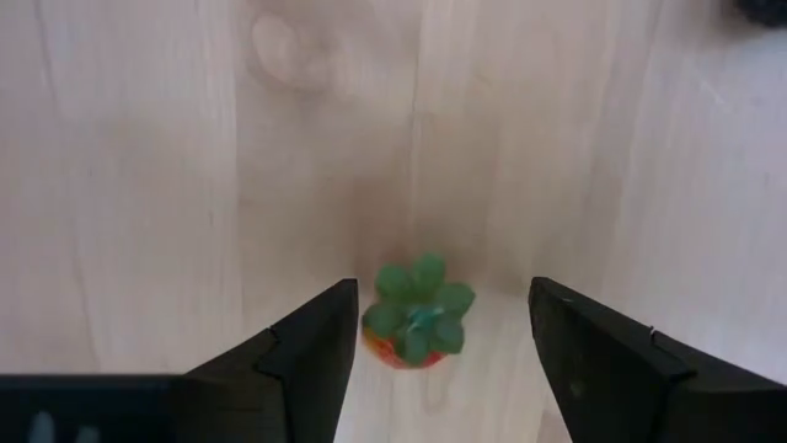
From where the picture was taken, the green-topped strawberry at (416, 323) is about 0.101 meters away.
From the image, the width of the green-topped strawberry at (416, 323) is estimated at 0.023 meters.
